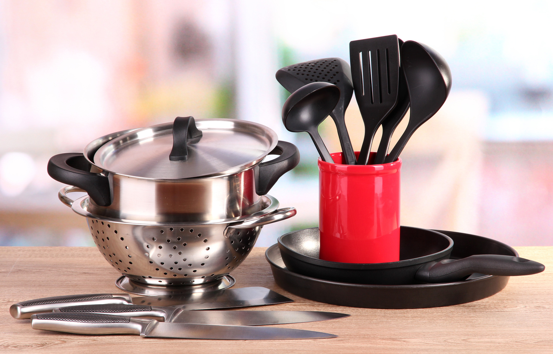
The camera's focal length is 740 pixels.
1. Tell me the distance from the camera to the stainless steel pot seen at (176, 181).
~76.8 cm.
2. The stainless steel pot seen at (176, 181), length end to end?
~26.5 cm.
